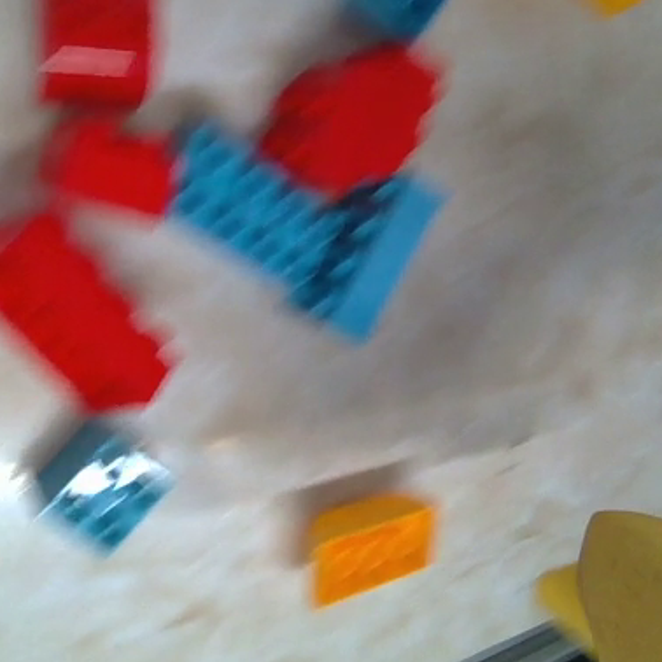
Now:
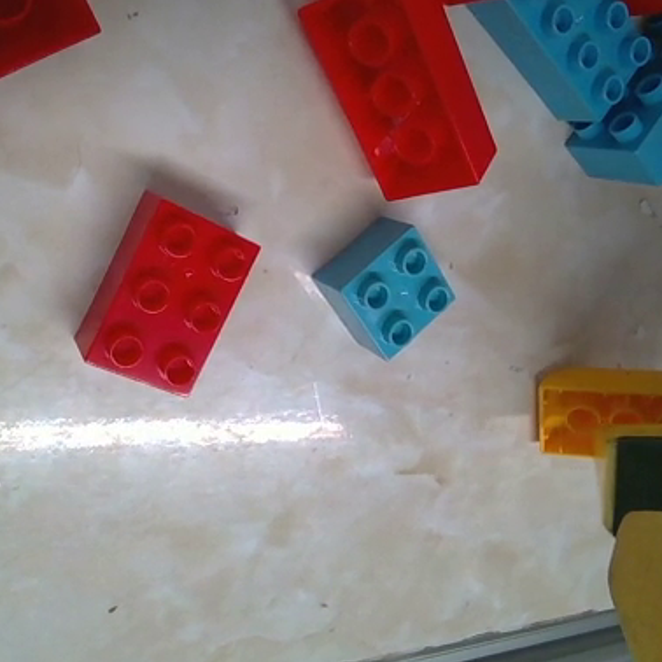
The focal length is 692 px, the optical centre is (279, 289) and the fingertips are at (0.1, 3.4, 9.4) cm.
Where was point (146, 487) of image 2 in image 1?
out of view
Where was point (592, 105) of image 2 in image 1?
[285, 285]
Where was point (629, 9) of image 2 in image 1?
[312, 191]
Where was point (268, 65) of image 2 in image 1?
out of view
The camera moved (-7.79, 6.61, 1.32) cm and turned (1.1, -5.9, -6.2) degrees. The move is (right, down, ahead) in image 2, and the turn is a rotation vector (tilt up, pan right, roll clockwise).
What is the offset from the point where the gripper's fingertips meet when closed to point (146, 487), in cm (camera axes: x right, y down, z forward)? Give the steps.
In image 1: out of view, so can't triangulate
Depth ≈ 21.8 cm
Right of the camera = (x - centre x) × depth / focal length = (146 - 279) × 21.8 / 692 = -4.2 cm
Down from the camera = (y - centre y) × depth / focal length = (487 - 289) × 21.8 / 692 = 6.2 cm
Offset = (right, down, depth) - fingertips = (-4.2, 6.2, 21.8) - (0.1, 3.4, 9.4) = (-4.3, 2.8, 12.4) cm
Would the fingertips close on that exact spot? no
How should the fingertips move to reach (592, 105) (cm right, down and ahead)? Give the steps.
In image 1: (285, 285)
Lens distortion: small
With the camera's turn undone = (285, 285) rotated by (-1.1, 5.9, 6.2) degrees = (356, 303)
Shift in x = 356 - 592 = -236 px
Pixels from centre = 356 - 279 = 77 px
Depth = (focal length × move right - pixels from centre × move ahead) / shift = (692 × (-7.79) - 77 × 1.32) / (-236) = (-5390.68 - 101.64) / (-236) = -5492.32 / (-236) = 23.3 cm
Right of the camera ≈ 10.7 cm
Down from the camera ≈ -6.2 cm
Offset = (right, down, depth) - fingertips = (10.7, -6.2, 23.3) - (0.1, 3.4, 9.4) = (10.6, -9.6, 13.9) cm
Would the fingertips close on that exact spot? no
